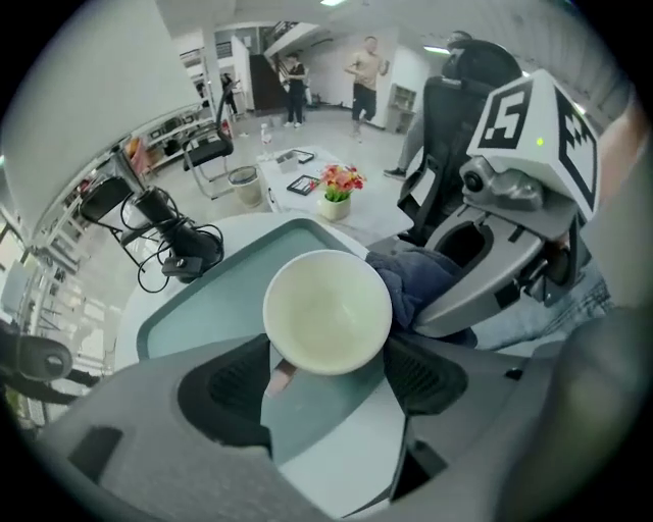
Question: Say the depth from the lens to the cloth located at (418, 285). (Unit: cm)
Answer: 9.9

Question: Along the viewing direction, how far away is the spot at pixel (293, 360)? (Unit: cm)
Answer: 6.7

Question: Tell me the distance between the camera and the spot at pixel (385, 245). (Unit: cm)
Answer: 56.8

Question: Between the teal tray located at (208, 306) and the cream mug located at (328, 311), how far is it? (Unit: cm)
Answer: 18.2

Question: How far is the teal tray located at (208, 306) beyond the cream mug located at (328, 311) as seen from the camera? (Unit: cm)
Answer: 8.4

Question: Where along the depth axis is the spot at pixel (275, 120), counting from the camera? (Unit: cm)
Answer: 277.8

